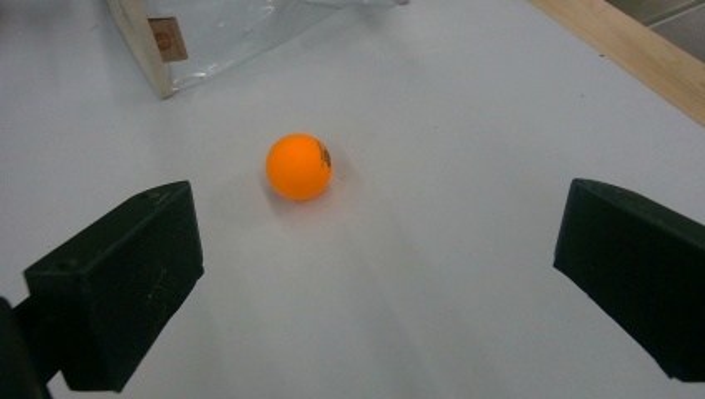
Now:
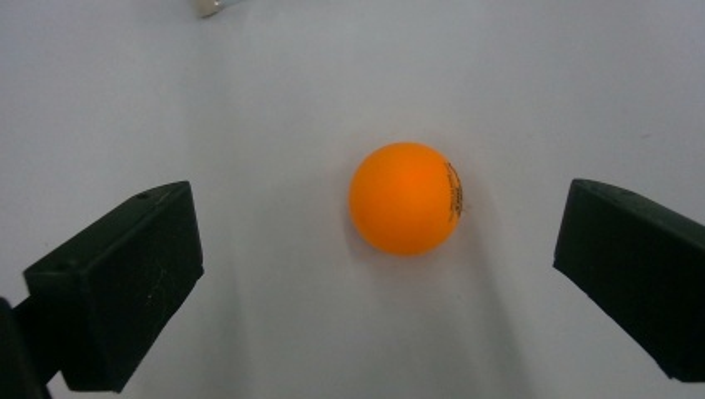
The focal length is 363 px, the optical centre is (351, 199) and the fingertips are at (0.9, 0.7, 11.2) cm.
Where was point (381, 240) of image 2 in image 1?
[287, 187]
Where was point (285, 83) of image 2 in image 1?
[221, 127]
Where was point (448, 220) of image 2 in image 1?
[321, 166]
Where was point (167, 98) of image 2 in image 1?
[140, 146]
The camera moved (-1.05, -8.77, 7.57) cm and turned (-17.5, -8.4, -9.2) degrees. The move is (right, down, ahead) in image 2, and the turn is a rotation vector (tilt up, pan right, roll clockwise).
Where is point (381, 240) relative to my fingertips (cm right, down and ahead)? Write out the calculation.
Same point in image 1: (287, 187)
Lens distortion: small
With the camera's turn undone = (287, 187) rotated by (17.5, 8.4, 9.2) degrees = (351, 66)
Parallax in y = 66 − 240 = -174 px
Pixels from centre = 66 − 199 = -133 px
Depth = (focal length × move down − pixels from centre × move ahead) ÷ parallax = (363 × (-8.77) − (-133) × 7.57) ÷ (-174) = (-3183.51 − (-1006.81)) ÷ (-174) = -2176.7 ÷ (-174) = 12.5 cm
Right of the camera = (x − centre x) × depth ÷ focal length = (381 − 351) × 12.5 ÷ 363 = 1.0 cm
Down from the camera = (y − centre y) × depth ÷ focal length = (240 − 199) × 12.5 ÷ 363 = 1.4 cm
From the fingertips = (right, down, depth) − fingertips = (1.0, 1.4, 12.5) − (0.9, 0.7, 11.2) = (0.1, 0.7, 1.3) cm
Would closing now pinch that exact spot? maybe
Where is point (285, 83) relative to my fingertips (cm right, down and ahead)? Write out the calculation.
Same point in image 1: (221, 127)
Lens distortion: small
With the camera's turn undone = (221, 127) rotated by (17.5, 8.4, 9.2) degrees = (290, -12)
Parallax in y = -12 − 83 = -95 px
Pixels from centre = -12 − 199 = -211 px
Depth = (focal length × move down − pixels from centre × move ahead) ÷ parallax = (363 × (-8.77) − (-211) × 7.57) ÷ (-95) = (-3183.51 − (-1597.27)) ÷ (-95) = -1586.24 ÷ (-95) = 16.7 cm
Right of the camera = (x − centre x) × depth ÷ focal length = (285 − 351) × 16.7 ÷ 363 = -3.0 cm
Down from the camera = (y − centre y) × depth ÷ focal length = (83 − 199) × 16.7 ÷ 363 = -5.3 cm
From the fingertips = (right, down, depth) − fingertips = (-3.0, -5.3, 16.7) − (0.9, 0.7, 11.2) = (-3.9, -6.0, 5.5) cm
Would closing now pinch that exact spot? no
